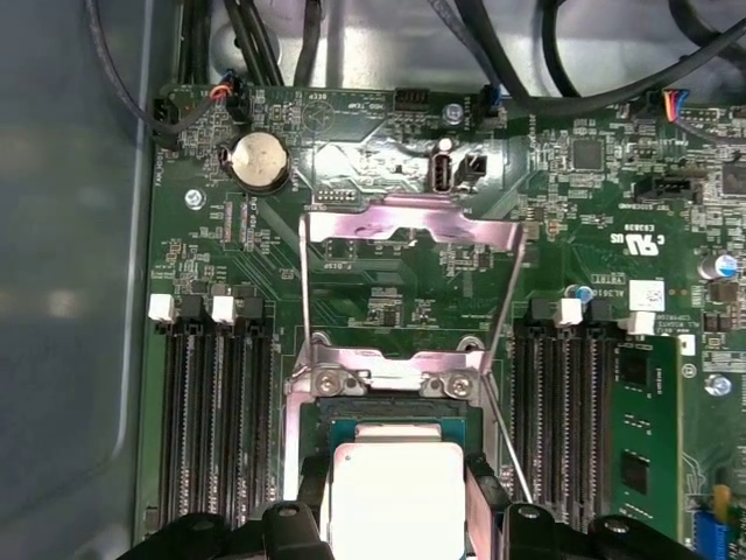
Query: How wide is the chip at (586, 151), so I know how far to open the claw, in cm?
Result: 1.1 cm
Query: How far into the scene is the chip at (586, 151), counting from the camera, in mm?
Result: 174 mm
